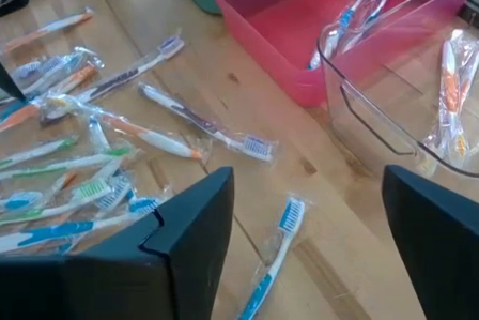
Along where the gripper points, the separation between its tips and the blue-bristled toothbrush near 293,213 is 15.2 cm.
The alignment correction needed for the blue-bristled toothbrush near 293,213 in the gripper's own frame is 0.3 cm left and 11.6 cm down.
